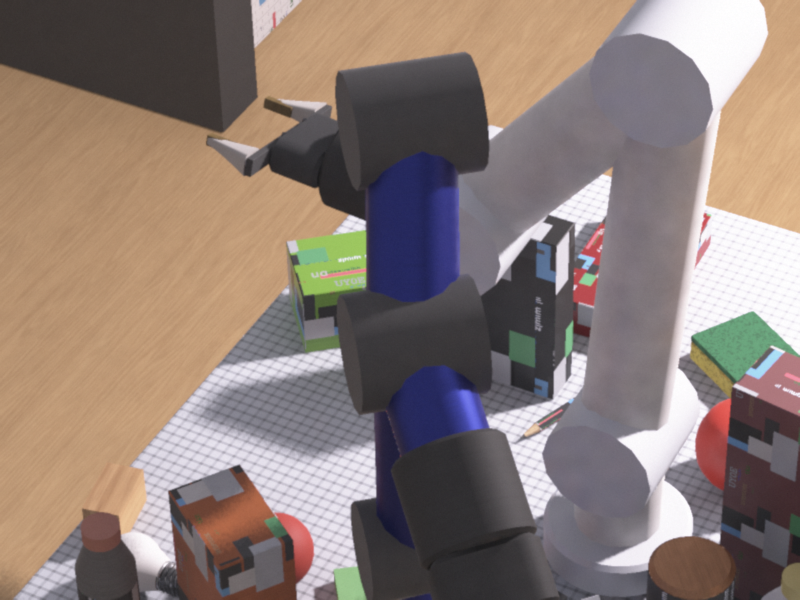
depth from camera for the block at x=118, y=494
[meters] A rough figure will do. Estimated at 2.2 m.
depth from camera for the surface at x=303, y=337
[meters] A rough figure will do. Estimated at 2.4 m.
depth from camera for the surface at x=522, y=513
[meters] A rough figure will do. Estimated at 1.6 m.
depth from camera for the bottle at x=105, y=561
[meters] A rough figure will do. Estimated at 2.1 m.
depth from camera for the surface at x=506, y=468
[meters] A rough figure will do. Estimated at 1.6 m.
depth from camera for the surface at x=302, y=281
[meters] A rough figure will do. Estimated at 2.4 m.
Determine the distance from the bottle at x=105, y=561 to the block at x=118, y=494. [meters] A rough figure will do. Around 0.2 m.
